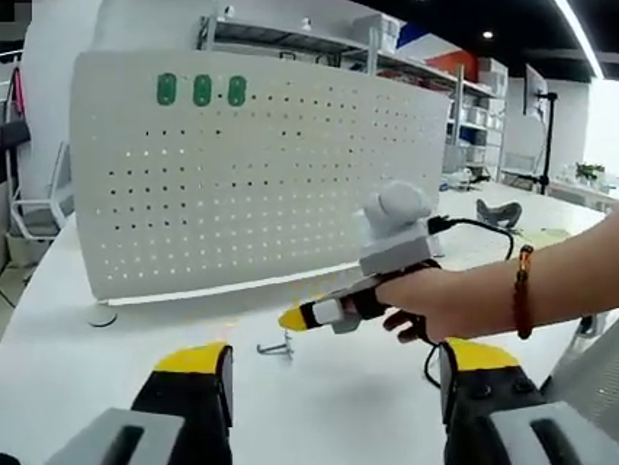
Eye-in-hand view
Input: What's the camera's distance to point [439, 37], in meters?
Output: 3.564 m
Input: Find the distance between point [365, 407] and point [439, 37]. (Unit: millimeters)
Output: 4839 mm
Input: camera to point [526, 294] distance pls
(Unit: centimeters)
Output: 17.0 cm
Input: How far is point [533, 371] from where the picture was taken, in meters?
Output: 0.299 m
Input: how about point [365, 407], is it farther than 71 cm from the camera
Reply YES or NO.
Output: NO
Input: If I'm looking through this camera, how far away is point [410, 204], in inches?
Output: 9.8 in
